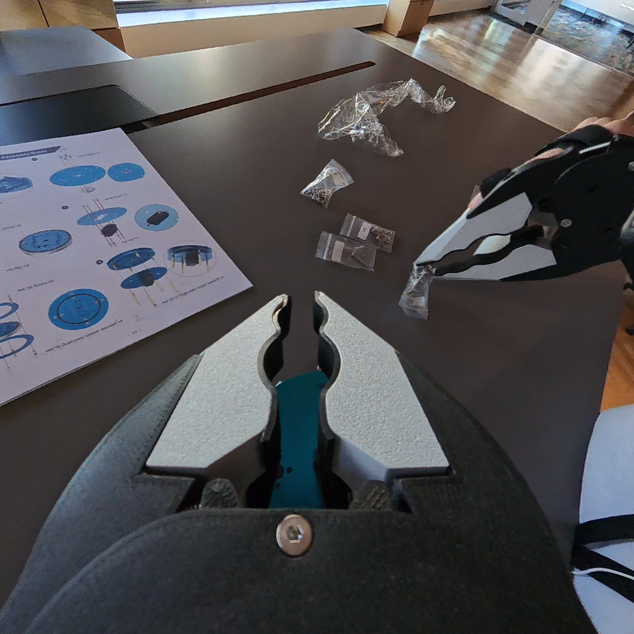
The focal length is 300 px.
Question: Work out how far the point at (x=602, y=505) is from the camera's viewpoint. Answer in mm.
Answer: about 225 mm

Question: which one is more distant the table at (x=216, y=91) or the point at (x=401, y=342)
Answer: the table at (x=216, y=91)

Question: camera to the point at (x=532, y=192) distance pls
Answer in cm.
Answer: about 22.5 cm

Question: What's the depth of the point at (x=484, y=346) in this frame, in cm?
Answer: about 30.3 cm

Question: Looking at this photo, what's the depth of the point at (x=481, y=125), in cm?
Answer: about 62.5 cm

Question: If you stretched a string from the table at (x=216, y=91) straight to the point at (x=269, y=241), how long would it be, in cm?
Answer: about 32.6 cm

